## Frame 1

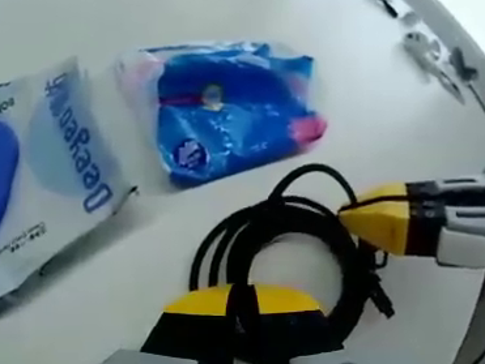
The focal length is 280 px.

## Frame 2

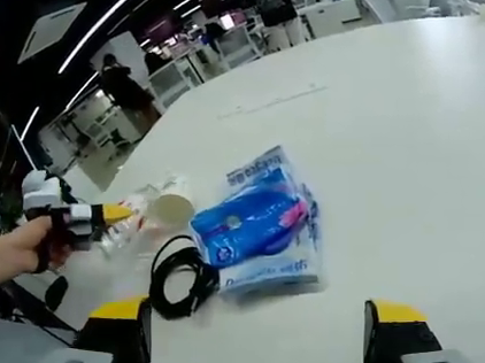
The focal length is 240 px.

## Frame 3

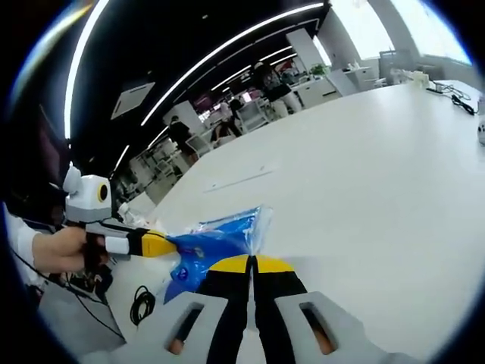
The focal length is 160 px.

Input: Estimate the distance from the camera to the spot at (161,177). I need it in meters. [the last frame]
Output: about 4.854 m
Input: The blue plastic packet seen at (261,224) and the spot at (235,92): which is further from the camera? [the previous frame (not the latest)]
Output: the spot at (235,92)
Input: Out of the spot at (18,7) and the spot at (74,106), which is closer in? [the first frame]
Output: the spot at (74,106)
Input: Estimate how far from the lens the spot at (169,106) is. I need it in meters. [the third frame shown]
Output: about 4.859 m
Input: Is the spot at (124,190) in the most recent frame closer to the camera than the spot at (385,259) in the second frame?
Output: nope
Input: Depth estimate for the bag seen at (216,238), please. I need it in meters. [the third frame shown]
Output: about 0.173 m
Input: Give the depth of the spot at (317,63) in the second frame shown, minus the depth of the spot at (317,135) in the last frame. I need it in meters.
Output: 0.179 m
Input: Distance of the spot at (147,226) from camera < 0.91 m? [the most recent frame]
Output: yep
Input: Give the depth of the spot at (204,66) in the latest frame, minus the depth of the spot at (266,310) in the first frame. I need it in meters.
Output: 3.689 m
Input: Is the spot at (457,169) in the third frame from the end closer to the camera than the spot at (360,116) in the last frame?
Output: yep
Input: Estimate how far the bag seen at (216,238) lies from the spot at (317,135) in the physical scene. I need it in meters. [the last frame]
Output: about 0.463 m
